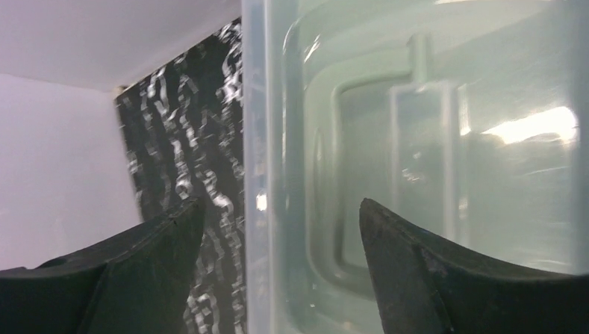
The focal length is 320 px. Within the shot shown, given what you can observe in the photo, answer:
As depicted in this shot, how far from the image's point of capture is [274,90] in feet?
0.589

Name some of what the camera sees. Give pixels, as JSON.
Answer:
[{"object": "translucent lid", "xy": [438, 132]}]

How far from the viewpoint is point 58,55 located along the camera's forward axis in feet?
1.432

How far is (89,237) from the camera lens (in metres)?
0.479

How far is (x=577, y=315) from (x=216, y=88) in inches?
18.07

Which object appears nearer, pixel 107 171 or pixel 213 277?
pixel 213 277

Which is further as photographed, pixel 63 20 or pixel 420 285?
pixel 63 20

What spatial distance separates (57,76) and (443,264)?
0.593 metres

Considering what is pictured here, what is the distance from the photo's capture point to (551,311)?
4.8cm

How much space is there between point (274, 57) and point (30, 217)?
44.1 cm

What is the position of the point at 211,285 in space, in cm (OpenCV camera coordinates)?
(-12.1, 17.3, 46.8)

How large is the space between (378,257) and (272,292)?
8.6cm

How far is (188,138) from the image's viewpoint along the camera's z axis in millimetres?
482

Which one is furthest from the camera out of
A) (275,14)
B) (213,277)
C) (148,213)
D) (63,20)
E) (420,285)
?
(148,213)

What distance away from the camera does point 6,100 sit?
43.5cm

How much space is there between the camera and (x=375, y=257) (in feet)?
0.407

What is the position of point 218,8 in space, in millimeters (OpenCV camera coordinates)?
(-101, -210, 423)

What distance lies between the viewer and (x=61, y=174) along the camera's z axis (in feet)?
1.542
